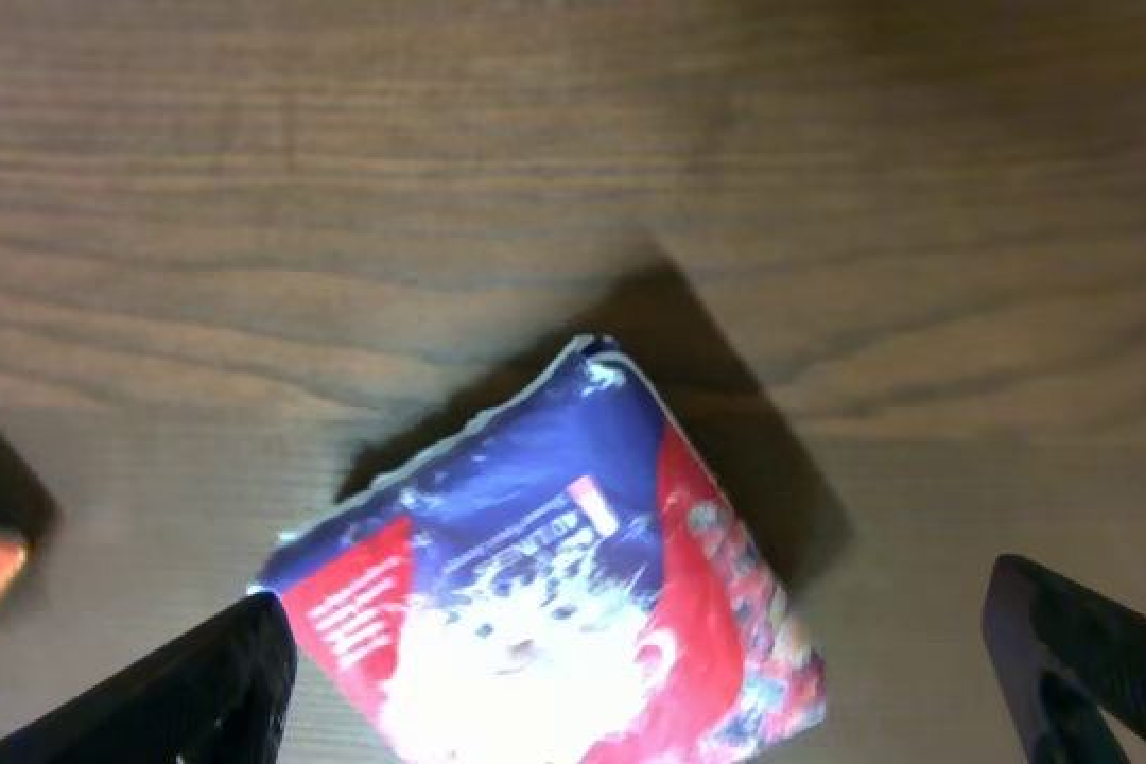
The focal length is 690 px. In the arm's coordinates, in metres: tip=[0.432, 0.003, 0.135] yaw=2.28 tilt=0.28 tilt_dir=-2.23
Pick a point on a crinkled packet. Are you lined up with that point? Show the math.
Crinkled packet: pixel (533, 597)
Spot straight below the gripper: (636, 459)
Offset right in the image ≈ -0.026 m
Offset up in the image ≈ -0.037 m
Image right, in the arm's axes = (cos(yaw), sin(yaw)) = (cos(2.28), sin(2.28)) = (-0.651, 0.759)
Image up, in the arm's axes = (-sin(yaw), cos(yaw)) = (-0.759, -0.651)
Move = offset right × image right + offset up × image up = -0.026 × (-0.651, 0.759) + (-0.037) × (-0.759, -0.651) = (0.045, 0.004) m
Target = tip + move = (0.432, 0.003) + (0.045, 0.004) = (0.477, 0.007) m
Distance to move = √(0.045² + 0.004²) = 0.045 m
Lined up (within 0.02 m)? 0.045 ≥ 0.02, so no
